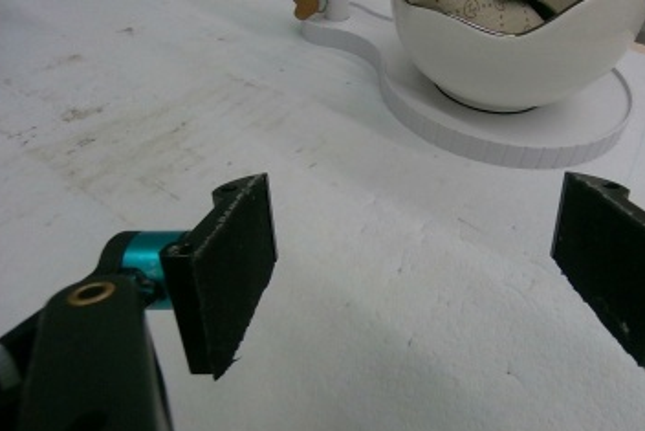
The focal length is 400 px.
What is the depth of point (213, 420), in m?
0.129
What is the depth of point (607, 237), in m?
0.093
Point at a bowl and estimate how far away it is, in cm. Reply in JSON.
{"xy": [504, 72], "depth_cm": 19.6}
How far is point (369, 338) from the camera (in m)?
0.153
